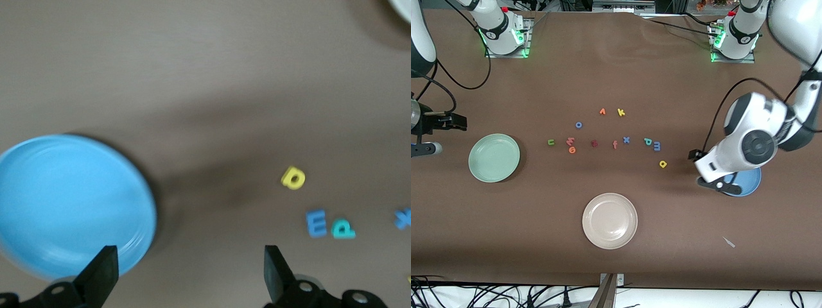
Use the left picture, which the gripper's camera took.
(1) Measured only along the gripper's pointing direction, how far away from the fingertips is the blue plate seen at (64, 205)?
Solution: ~14.3 cm
(2) Quick one: lateral offset from the jaws to the blue plate seen at (64, 205)?
Solution: left: 16.8 cm
